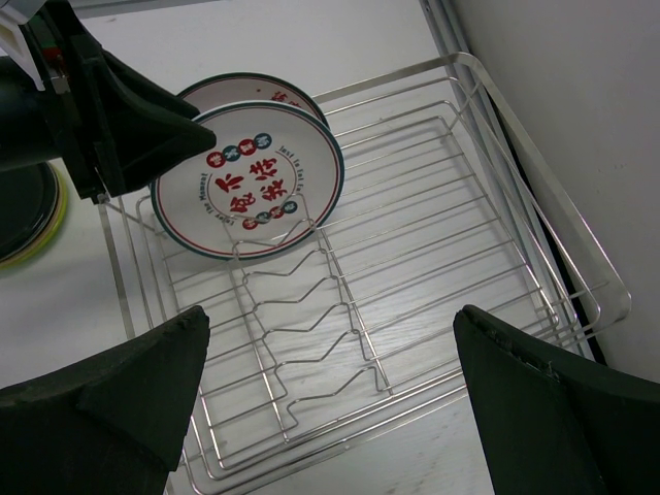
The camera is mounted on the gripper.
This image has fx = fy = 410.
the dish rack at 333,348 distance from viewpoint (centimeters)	42.1
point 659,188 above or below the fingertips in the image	above
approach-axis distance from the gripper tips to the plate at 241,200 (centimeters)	21.4
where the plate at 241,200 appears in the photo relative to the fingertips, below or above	above
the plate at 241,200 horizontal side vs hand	left
